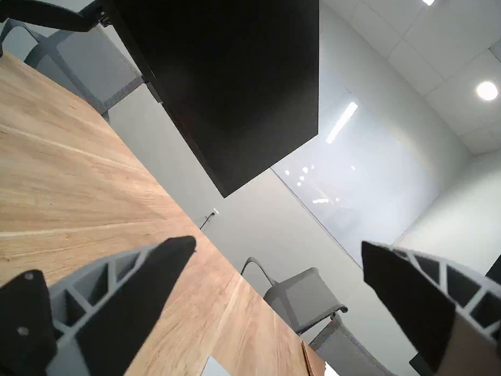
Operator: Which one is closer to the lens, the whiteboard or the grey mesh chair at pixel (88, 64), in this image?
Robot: The grey mesh chair.
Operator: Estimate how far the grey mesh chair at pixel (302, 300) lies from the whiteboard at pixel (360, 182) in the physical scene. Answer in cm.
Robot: 157.2 cm.
